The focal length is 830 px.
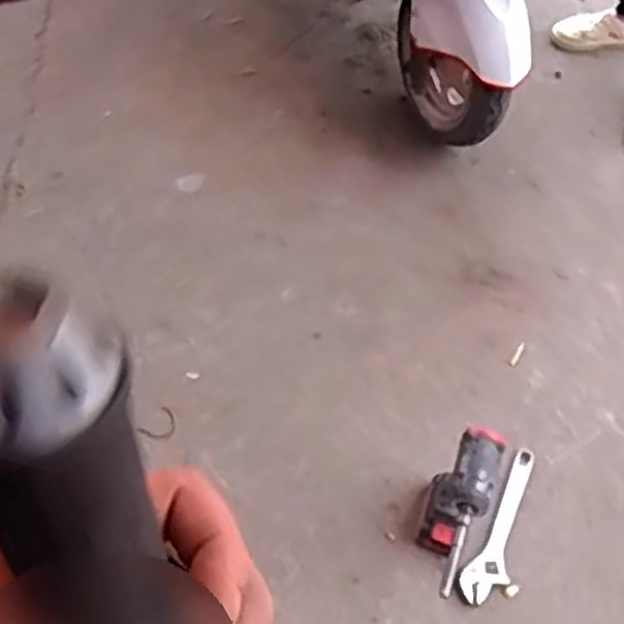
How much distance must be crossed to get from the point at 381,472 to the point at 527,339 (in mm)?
357

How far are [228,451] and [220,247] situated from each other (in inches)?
15.43

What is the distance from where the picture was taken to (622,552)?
135.2 centimetres

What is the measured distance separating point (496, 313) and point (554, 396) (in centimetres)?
17.3

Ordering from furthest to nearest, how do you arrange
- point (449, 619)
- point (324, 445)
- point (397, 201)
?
point (397, 201)
point (324, 445)
point (449, 619)

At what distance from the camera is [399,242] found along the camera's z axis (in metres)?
1.57

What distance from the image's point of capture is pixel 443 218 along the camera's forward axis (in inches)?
62.24

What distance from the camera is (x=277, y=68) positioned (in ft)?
5.69

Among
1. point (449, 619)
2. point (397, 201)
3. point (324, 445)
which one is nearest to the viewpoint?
point (449, 619)

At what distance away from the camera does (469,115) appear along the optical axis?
1515 mm

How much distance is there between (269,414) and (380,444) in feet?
0.64

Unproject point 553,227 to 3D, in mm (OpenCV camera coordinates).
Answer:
(455, -160, 1578)

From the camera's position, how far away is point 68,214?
61.07 inches

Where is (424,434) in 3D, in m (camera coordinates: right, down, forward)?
(0.189, 0.206, 1.427)

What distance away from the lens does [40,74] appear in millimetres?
1649

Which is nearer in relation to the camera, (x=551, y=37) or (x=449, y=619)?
(x=449, y=619)

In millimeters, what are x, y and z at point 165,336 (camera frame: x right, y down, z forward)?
(-262, 43, 1484)

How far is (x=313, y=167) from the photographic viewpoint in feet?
5.36

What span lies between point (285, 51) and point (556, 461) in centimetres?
99.1

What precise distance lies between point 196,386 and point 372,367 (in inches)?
12.20

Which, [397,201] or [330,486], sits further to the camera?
[397,201]

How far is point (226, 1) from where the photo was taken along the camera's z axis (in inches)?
69.86

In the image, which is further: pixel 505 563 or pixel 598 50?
pixel 598 50
